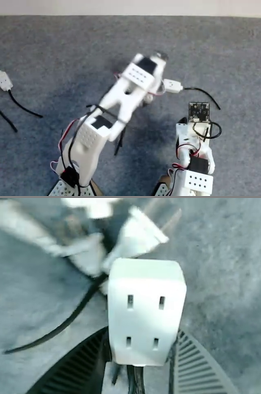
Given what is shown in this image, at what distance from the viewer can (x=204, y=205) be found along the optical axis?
0.142m

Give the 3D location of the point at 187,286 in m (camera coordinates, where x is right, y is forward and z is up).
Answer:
(0.040, 0.162, 0.006)

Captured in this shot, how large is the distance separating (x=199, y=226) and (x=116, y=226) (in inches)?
2.08

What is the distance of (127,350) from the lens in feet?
0.400

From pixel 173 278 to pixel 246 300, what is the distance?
90 mm

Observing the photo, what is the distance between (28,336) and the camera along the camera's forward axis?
0.609 feet

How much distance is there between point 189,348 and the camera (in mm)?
108

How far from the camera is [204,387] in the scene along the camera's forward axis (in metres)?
0.085

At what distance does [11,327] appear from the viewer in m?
0.184

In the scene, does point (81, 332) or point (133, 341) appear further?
point (81, 332)

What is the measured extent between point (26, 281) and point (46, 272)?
0.057 feet

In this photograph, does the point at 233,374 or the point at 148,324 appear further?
the point at 233,374

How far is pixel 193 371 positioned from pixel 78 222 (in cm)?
11.5

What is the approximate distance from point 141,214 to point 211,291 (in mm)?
72

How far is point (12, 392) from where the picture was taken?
0.208m

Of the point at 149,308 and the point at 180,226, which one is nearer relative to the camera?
the point at 149,308

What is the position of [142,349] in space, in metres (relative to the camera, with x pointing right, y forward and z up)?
(0.006, 0.121, -0.028)

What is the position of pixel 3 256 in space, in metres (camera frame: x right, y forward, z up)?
(-0.090, 0.164, 0.028)

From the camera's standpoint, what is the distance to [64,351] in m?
0.189

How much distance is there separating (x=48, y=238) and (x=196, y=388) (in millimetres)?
131

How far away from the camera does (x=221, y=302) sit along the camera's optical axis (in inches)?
6.48
